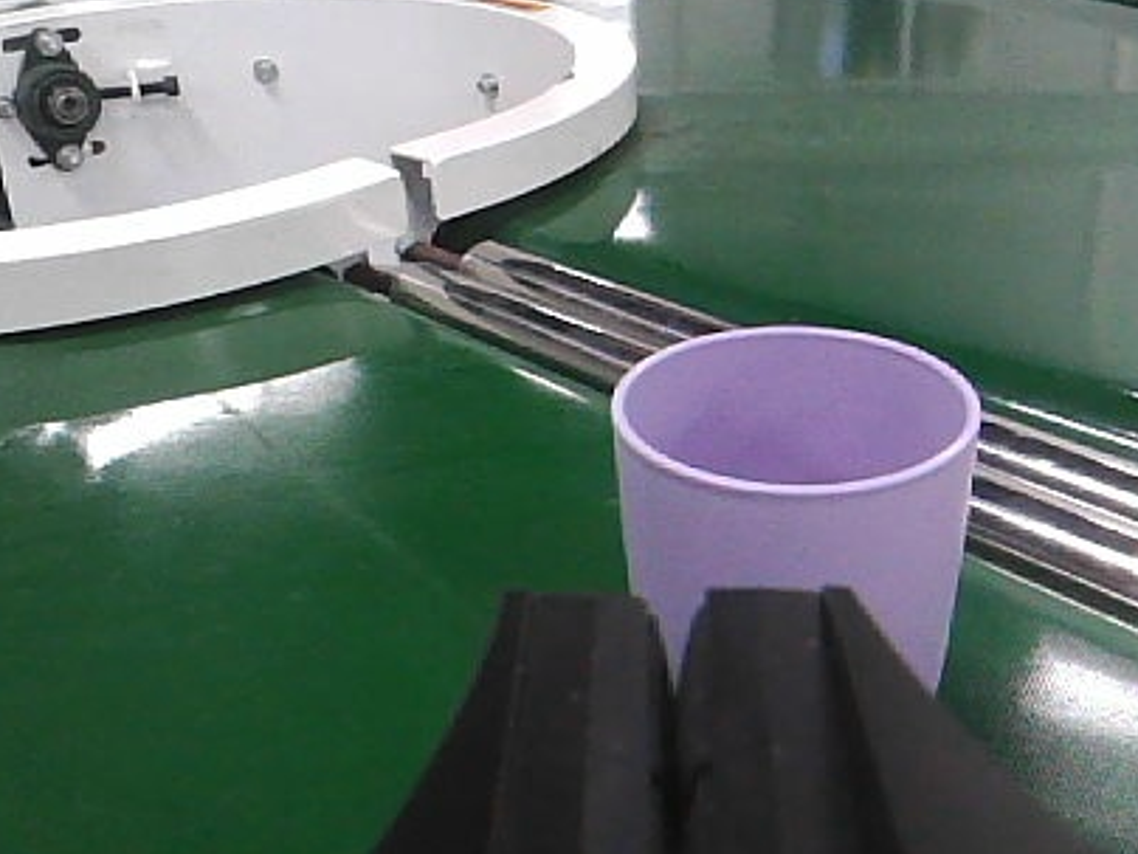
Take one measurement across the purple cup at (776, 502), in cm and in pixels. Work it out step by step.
Actual size ~ 7.0 cm
Opposite edges: (622, 490), (967, 517)
Size in pixels = sqrt((967 - 622)**2 + (517 - 490)**2) = 346 px
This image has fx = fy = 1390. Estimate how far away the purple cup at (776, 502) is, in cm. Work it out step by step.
Depth = focal length * actual size / size in pixels = 1390 * 7.0 / 346 = 28.1 cm
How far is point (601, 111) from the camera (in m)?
0.770
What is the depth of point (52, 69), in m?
1.018
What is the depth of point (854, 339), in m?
0.322
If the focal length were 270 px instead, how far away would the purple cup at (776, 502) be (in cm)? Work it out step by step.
Depth = focal length * actual size / size in pixels = 270 * 7.0 / 346 = 5.5 cm
